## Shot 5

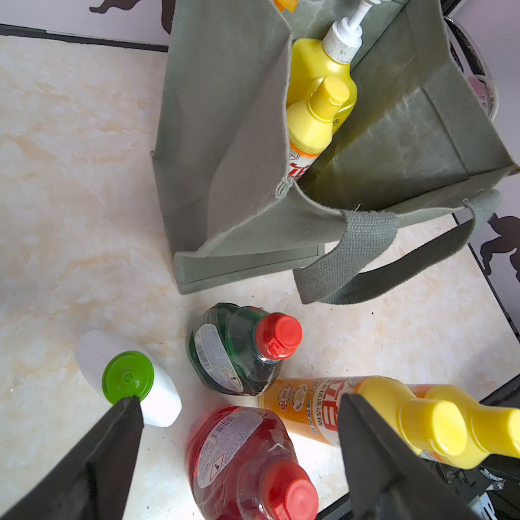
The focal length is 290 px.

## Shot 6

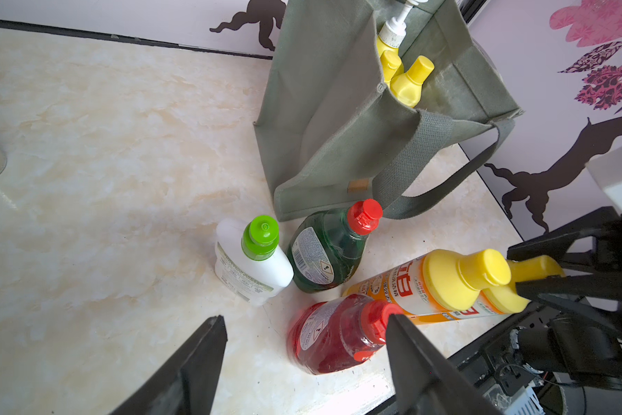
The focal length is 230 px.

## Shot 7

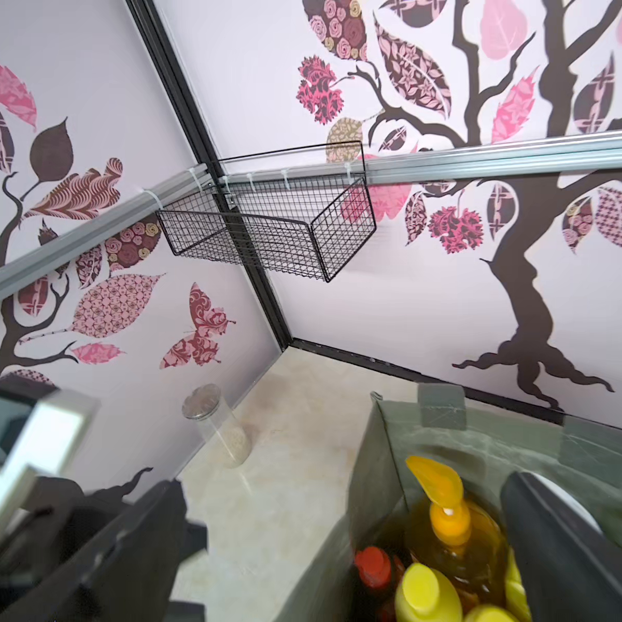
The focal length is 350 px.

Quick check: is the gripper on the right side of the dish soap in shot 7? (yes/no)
No
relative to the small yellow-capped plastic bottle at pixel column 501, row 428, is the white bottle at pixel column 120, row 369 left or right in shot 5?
left
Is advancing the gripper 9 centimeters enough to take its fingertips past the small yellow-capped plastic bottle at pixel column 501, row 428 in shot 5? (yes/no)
Yes
